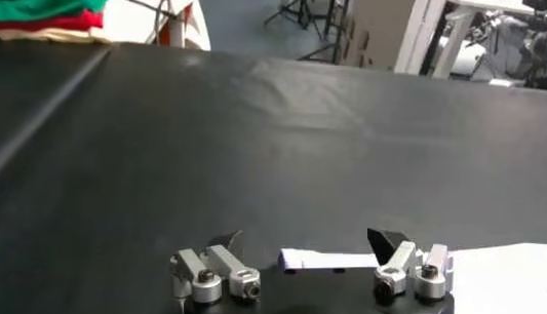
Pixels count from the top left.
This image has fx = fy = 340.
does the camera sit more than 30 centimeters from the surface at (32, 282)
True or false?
False.
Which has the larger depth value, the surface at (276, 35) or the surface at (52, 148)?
The surface at (276, 35).
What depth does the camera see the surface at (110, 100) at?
Roughly 40.8 centimeters.
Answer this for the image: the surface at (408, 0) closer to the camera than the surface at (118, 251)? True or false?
False.
